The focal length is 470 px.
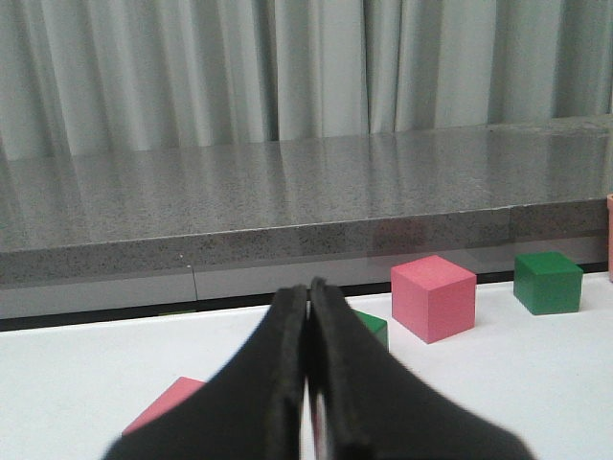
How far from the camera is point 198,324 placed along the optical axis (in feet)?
1.728

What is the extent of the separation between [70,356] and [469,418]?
0.513 meters

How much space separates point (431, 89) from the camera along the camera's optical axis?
1176 mm

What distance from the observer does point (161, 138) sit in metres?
1.140

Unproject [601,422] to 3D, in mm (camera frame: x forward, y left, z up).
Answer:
(355, -221, -161)

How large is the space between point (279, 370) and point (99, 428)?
383mm

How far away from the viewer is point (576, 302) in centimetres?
49.5

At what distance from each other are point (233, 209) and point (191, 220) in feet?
0.195

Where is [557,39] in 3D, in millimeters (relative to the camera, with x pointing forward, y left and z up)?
(1113, -589, 397)

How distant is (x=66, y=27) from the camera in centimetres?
104.4

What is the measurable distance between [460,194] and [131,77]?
0.800 meters

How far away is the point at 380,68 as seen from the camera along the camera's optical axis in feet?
3.624

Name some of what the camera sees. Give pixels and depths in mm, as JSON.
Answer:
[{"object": "green cube", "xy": [548, 282], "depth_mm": 486}, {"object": "pink cube", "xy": [433, 298], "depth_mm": 450}]

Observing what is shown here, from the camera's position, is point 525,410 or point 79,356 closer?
point 525,410

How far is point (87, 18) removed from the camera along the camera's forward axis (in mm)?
1056

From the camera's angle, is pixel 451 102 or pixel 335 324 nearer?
pixel 335 324

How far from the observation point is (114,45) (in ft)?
3.461

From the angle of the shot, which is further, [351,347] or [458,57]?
[458,57]
